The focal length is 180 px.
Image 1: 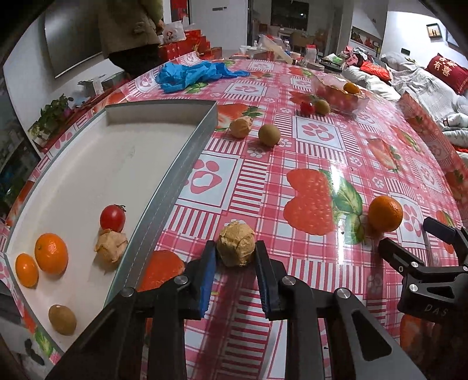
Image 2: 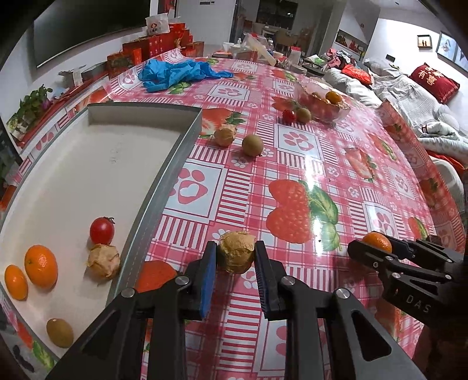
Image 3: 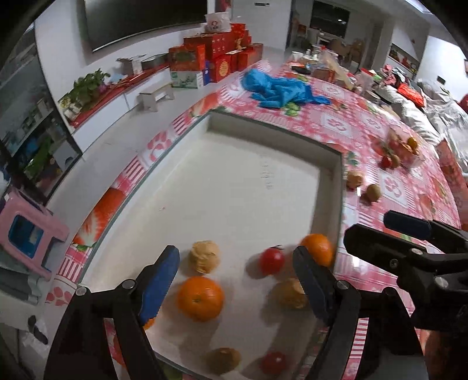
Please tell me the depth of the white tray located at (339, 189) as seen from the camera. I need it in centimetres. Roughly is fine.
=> 19 centimetres, roughly.
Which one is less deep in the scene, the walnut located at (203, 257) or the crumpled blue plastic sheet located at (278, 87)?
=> The walnut is closer.
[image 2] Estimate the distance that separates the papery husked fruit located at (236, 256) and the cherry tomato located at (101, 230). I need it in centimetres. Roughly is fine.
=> 11 centimetres or so.
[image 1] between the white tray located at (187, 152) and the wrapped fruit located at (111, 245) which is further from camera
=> Farther: the white tray
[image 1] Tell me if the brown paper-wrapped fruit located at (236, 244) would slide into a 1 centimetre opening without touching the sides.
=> No.
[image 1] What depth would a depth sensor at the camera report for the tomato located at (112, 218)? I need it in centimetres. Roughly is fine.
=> Maybe 12 centimetres.
